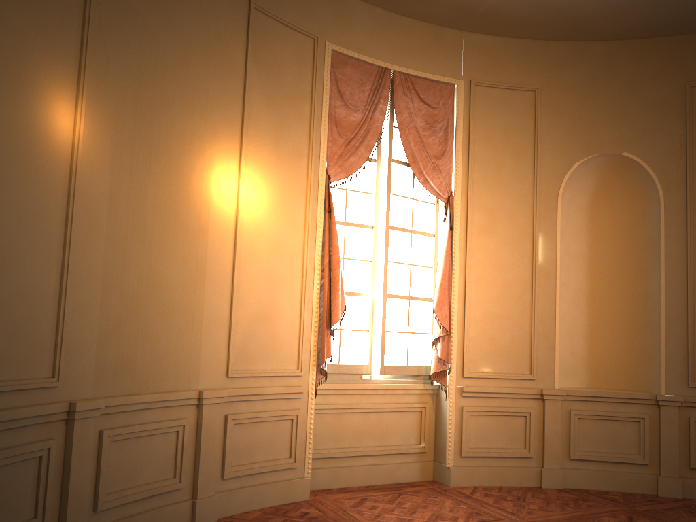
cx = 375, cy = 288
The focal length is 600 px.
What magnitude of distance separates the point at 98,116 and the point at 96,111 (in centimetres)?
3

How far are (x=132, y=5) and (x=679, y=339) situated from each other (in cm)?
506

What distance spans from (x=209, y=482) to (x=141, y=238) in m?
1.69

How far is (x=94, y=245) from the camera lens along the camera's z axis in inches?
131

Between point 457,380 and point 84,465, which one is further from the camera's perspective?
point 457,380

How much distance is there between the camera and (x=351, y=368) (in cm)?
530

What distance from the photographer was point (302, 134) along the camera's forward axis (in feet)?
16.0

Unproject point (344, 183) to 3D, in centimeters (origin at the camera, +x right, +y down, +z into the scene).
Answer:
(-28, -95, 540)

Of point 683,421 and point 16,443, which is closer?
point 16,443

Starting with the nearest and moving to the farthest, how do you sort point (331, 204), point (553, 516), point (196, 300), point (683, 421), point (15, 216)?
point (15, 216)
point (196, 300)
point (553, 516)
point (331, 204)
point (683, 421)

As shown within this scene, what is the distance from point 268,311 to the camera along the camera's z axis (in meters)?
4.59

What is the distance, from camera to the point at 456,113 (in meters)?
5.70

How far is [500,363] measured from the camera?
18.3 feet

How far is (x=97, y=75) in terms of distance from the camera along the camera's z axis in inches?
131

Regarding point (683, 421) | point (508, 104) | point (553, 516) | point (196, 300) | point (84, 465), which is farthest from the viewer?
point (508, 104)

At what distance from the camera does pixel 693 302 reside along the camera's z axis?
5441 millimetres

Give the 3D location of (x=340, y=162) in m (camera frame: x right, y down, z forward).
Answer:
(-0.30, -1.07, 5.11)

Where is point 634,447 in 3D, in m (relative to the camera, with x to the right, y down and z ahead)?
(2.35, 1.44, 5.47)

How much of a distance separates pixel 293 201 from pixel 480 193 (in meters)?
1.88

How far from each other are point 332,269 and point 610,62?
11.3 feet

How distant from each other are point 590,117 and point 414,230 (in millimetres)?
2051

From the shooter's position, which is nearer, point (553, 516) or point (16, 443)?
point (16, 443)

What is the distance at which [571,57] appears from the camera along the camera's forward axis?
588 centimetres
